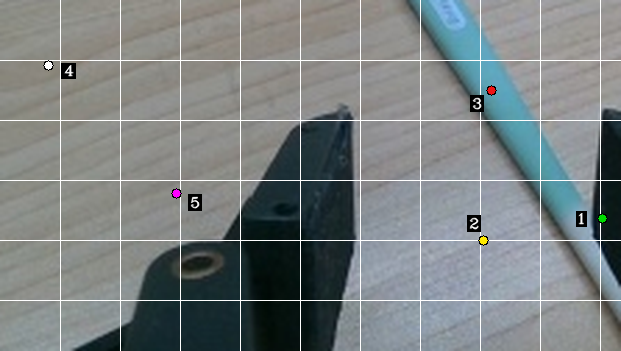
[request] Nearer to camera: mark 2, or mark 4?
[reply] Mark 2
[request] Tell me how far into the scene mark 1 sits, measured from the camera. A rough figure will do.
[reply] 103 mm
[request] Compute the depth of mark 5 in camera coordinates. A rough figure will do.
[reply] 173 mm
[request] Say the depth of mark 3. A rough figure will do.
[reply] 168 mm
